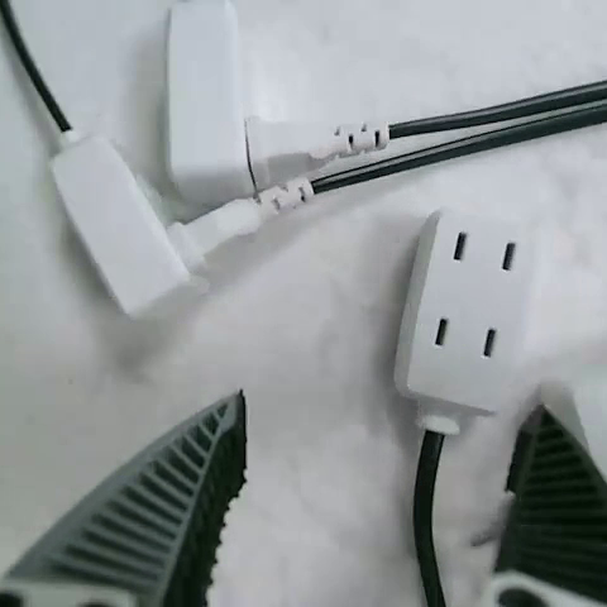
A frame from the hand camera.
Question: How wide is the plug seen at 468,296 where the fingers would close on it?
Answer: about 0.029 m

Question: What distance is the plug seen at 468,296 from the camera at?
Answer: about 0.145 m

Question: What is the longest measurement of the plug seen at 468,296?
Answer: about 0.057 m

